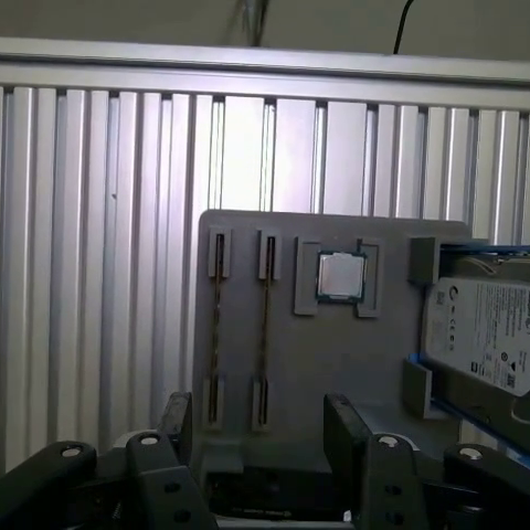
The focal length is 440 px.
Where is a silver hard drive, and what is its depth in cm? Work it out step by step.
Pixel: (491, 330)
Edges: (500, 256), (500, 435)
Span in the image = 435 - 256 = 179 px
True span: about 9.8 cm
Depth = focal length * true span / span in the image = 440 * 9.8 / 179 = 24.1 cm
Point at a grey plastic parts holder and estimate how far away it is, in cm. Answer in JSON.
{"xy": [338, 363], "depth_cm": 33.0}
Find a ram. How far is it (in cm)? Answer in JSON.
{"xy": [265, 330], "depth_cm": 32.5}
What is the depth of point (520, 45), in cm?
33.3
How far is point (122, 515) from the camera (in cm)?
10.0
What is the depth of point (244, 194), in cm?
33.0
